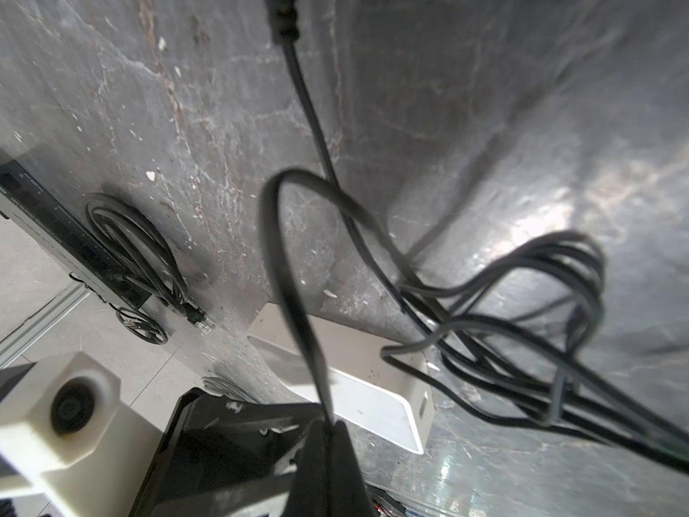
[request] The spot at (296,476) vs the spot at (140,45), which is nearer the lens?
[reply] Going with the spot at (296,476).
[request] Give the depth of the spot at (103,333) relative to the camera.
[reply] Roughly 75.5 centimetres from the viewpoint.
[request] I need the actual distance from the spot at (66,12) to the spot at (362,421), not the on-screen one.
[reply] That's roughly 21.2 centimetres.
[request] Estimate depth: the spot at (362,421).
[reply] I'd say 17.9 centimetres.
